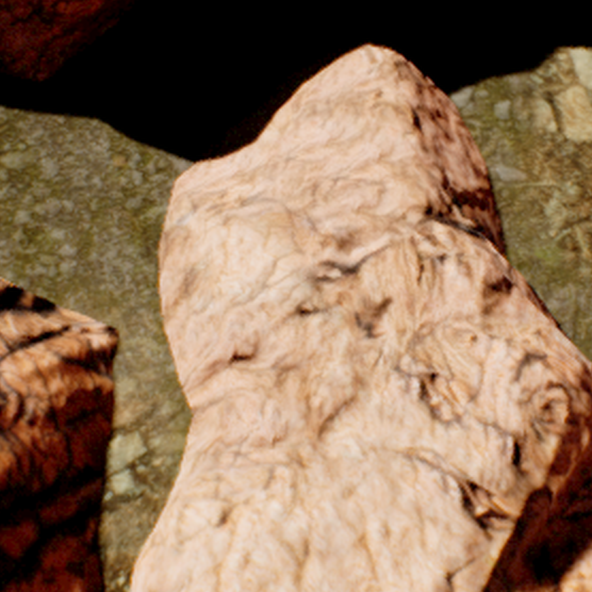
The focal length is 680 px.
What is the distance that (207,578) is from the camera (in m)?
13.8

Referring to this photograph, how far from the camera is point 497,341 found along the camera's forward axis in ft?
48.9

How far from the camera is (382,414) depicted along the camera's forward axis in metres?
14.9

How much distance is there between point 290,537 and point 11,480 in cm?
534

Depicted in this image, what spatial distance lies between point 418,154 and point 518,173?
482cm

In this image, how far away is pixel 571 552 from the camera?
1477 cm

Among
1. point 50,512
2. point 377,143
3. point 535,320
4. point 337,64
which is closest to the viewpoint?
point 50,512

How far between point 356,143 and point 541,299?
6857 millimetres

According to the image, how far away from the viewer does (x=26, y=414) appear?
47.4 feet

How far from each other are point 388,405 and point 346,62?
1139 centimetres

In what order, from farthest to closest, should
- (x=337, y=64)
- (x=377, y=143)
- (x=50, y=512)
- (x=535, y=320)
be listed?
(x=337, y=64) > (x=377, y=143) > (x=535, y=320) > (x=50, y=512)

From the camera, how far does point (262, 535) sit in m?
14.3

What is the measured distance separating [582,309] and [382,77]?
8.92 meters

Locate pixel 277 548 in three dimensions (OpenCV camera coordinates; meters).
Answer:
(-0.29, 4.71, 14.13)

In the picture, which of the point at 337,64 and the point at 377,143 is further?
the point at 337,64

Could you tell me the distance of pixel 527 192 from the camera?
68.9 feet

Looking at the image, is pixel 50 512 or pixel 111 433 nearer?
pixel 50 512

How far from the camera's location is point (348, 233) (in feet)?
54.5

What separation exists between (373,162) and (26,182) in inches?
390

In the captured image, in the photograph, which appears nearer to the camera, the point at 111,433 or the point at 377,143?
the point at 111,433

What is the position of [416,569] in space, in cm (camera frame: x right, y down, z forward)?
(232, 498, 1365)

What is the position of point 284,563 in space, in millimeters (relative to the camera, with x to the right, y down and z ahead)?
(-159, 4915, 13947)

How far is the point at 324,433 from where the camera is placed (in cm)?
1487
